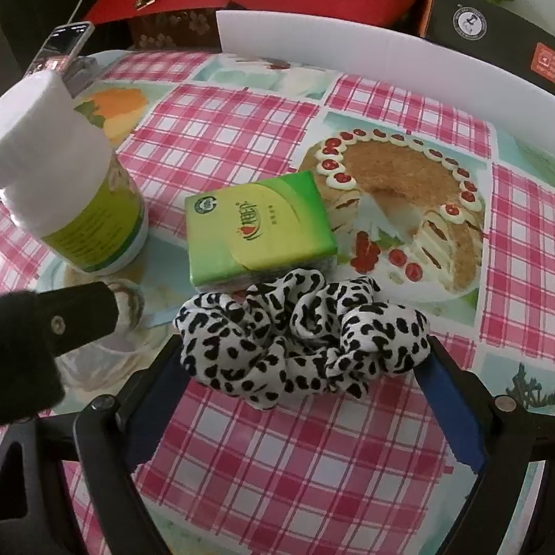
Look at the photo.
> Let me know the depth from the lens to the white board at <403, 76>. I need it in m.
0.246
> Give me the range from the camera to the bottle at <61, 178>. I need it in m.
0.091
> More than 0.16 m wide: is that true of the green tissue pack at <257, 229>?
Nope
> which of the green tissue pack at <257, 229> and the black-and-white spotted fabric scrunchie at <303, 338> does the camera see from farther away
green tissue pack
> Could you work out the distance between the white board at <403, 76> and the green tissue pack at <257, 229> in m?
0.220
